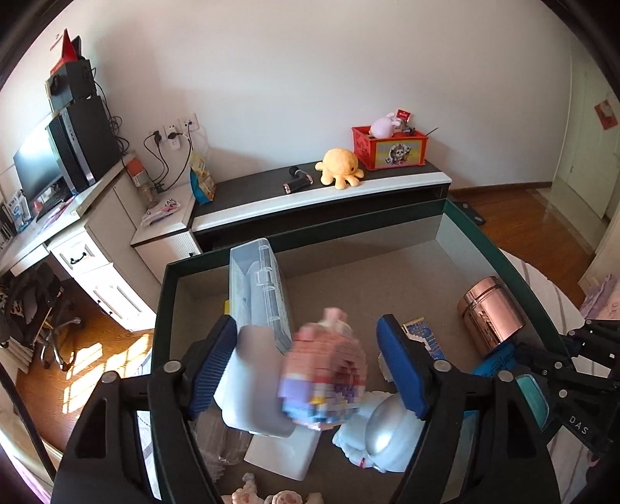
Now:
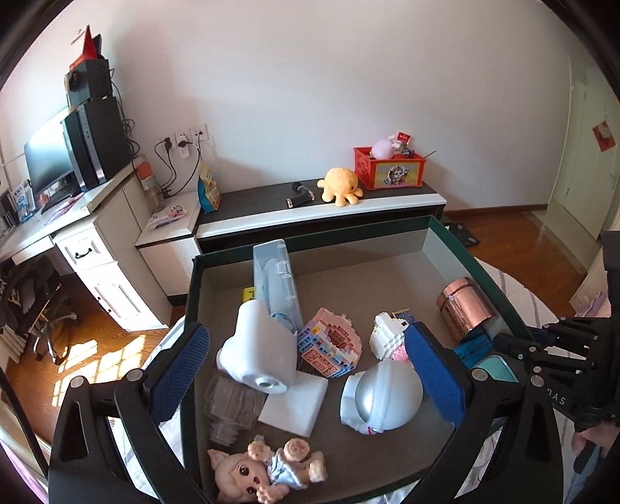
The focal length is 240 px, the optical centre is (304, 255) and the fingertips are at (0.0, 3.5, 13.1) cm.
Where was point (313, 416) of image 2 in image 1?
[308, 457]
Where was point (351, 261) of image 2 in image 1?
[354, 256]
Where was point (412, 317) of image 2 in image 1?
[428, 329]
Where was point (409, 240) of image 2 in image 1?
[421, 228]
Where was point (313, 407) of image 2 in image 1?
[308, 447]
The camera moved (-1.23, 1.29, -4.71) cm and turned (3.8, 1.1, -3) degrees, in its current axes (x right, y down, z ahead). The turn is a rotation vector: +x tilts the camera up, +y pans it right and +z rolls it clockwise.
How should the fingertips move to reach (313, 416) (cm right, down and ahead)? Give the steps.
Same point in image 1: (308, 457)
Lens distortion: too large to triangulate
Estimated depth ≈ 14.3 cm
Right of the camera ≈ 0.6 cm
Down from the camera ≈ 11.5 cm
From the fingertips = (right, down, depth) - fingertips = (0.6, 11.5, 14.3) - (0.0, 3.5, 13.1) = (0.6, 8.0, 1.2) cm
Between the fingers? no
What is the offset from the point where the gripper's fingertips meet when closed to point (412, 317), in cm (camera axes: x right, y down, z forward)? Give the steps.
Same point in image 1: (428, 329)
Lens distortion: too large to triangulate
Estimated depth ≈ 20.7 cm
Right of the camera ≈ 10.3 cm
Down from the camera ≈ 5.9 cm
From the fingertips = (right, down, depth) - fingertips = (10.3, 5.9, 20.7) - (0.0, 3.5, 13.1) = (10.3, 2.4, 7.6) cm
Between the fingers? no
